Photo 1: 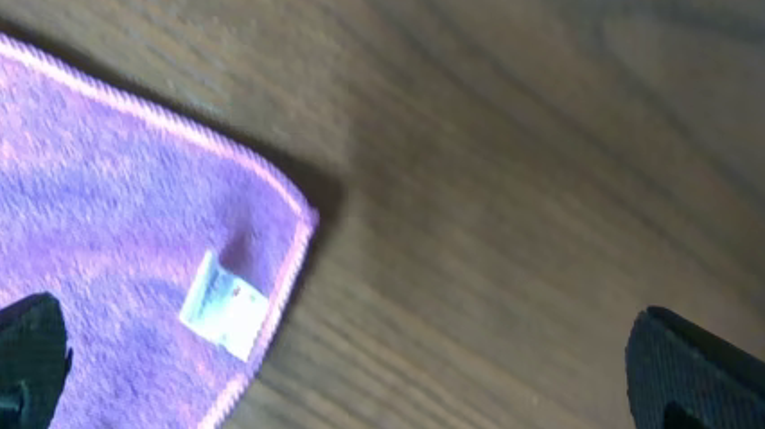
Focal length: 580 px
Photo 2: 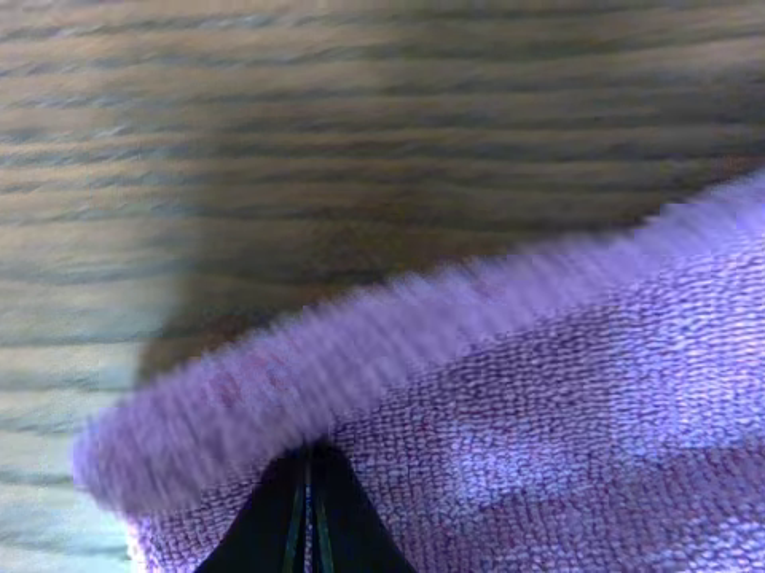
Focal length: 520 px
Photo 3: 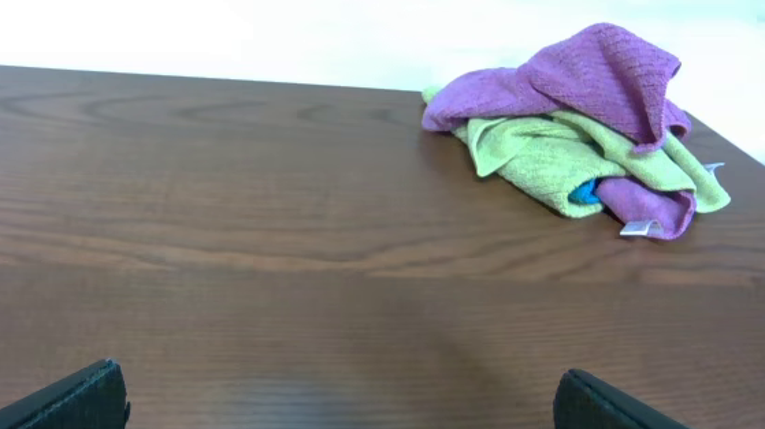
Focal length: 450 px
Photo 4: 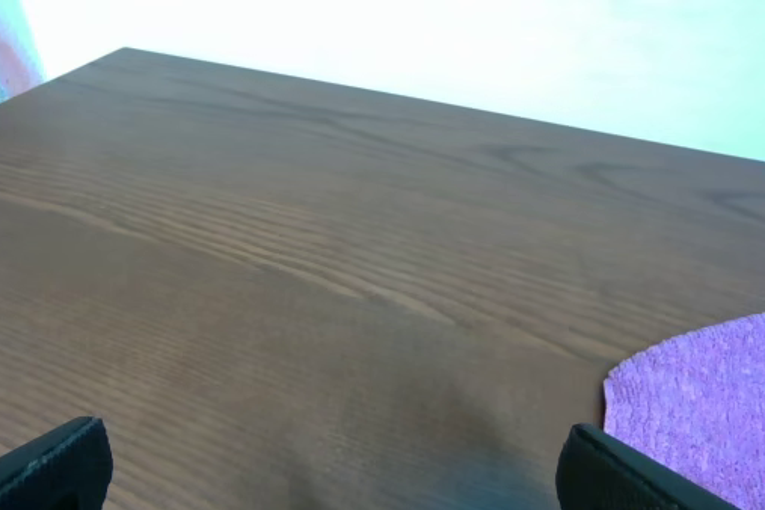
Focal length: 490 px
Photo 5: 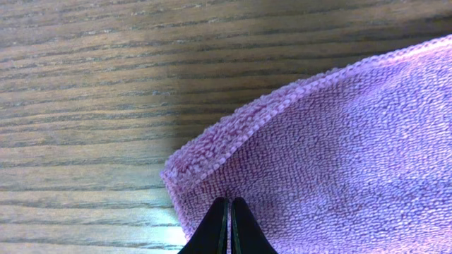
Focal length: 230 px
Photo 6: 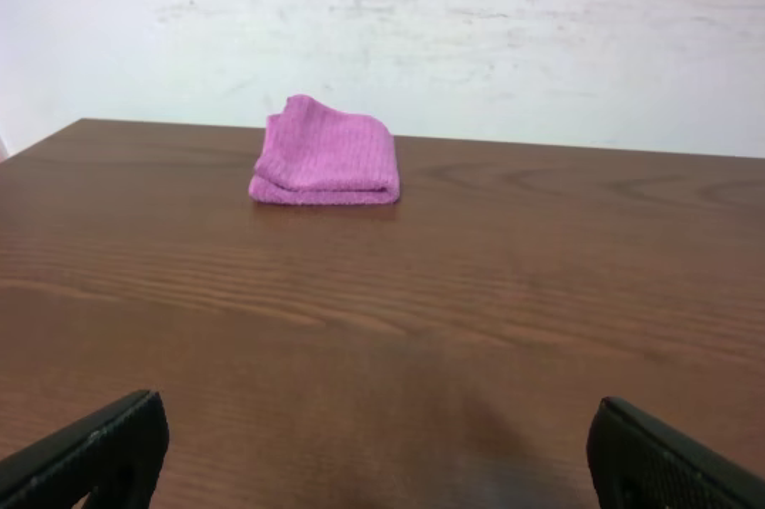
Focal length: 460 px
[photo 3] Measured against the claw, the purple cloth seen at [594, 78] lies right.
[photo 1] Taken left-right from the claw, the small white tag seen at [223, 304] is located 3.9cm left.
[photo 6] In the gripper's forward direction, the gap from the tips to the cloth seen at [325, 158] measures 41.8cm.
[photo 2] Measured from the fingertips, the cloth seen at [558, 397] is 4.7cm away.
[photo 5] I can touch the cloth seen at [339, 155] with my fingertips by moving 4.4cm right, 2.3cm up and 0.4cm forward.
